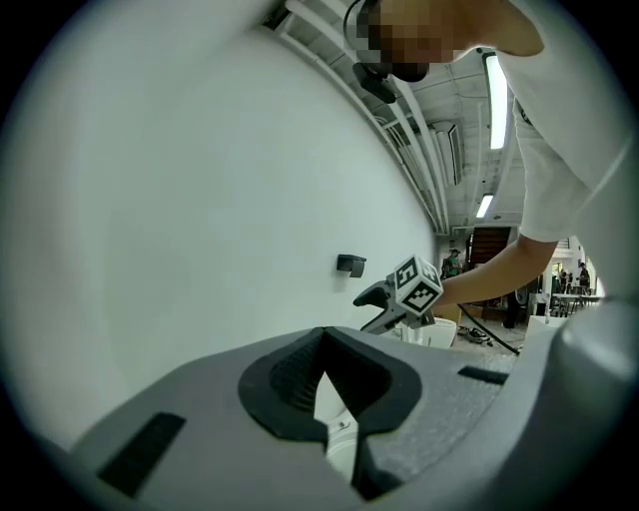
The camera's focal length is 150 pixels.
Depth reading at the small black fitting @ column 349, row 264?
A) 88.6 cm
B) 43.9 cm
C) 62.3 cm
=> A
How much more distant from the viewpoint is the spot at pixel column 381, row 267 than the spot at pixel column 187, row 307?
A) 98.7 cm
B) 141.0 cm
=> A
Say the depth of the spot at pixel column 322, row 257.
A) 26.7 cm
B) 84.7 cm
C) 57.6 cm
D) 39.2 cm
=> B
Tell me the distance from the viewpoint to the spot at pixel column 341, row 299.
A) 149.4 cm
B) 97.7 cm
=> B
